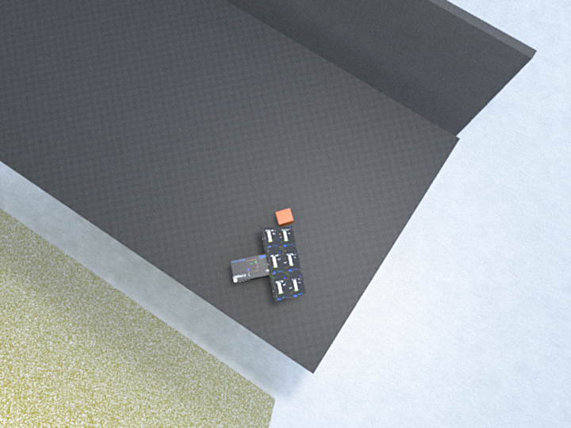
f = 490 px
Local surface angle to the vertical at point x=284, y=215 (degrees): 90
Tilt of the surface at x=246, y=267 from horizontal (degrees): 0
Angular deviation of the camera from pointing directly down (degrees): 10
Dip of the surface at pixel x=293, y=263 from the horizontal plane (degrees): 54
